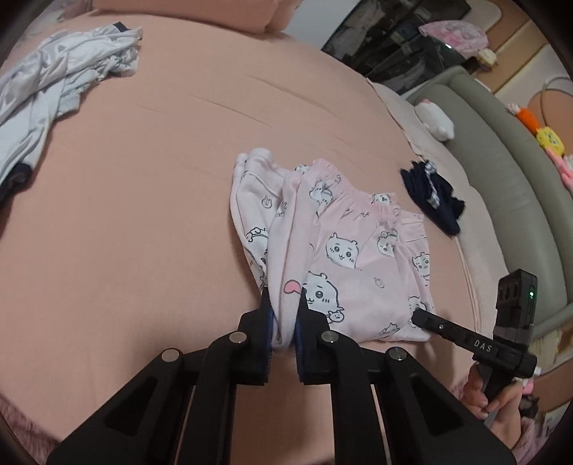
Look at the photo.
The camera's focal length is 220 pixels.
What's the distance from my viewpoint to the spot at (x=442, y=306)? Roughly is fine. Tell me briefly.
Answer: It's about 28cm away.
If you measured straight from the spot at (x=347, y=248) to the spot at (x=137, y=352) with a ruler, what would you get? Roughly is fine. Tell me briefly.
Answer: My estimate is 16cm.
What's the spatial distance between the spot at (x=186, y=296) and the spot at (x=442, y=306)? Roughly is fine. Tell me briefly.
Answer: 37cm
Which of the spot at (x=309, y=88) and the spot at (x=296, y=329) is at the greater distance from the camera? Tell me briefly.
Answer: The spot at (x=309, y=88) sits farther back.
Could you check which is nearer to the camera, the spot at (x=106, y=326) or the spot at (x=347, y=248)? Tell me briefly.
Answer: The spot at (x=106, y=326).
Out of the spot at (x=186, y=296) and the spot at (x=137, y=352), which is closer in? Tell me briefly.
Answer: Pretty sure it's the spot at (x=137, y=352).
What distance separates the spot at (x=309, y=88) from the spot at (x=296, y=329)? Roughly is fine. Tell me briefly.
Answer: Somewhere around 49cm.
